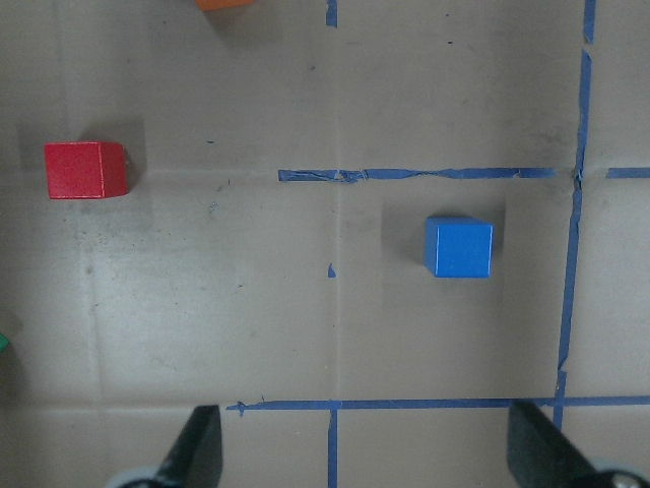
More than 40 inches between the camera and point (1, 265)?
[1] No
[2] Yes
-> [1]
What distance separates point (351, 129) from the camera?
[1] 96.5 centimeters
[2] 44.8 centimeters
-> [2]
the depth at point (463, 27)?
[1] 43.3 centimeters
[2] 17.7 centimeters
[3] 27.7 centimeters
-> [1]
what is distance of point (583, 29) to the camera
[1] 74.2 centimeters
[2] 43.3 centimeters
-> [2]
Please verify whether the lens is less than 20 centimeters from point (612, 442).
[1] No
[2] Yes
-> [1]
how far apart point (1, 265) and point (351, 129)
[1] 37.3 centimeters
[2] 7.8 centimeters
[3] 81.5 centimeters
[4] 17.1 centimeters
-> [1]
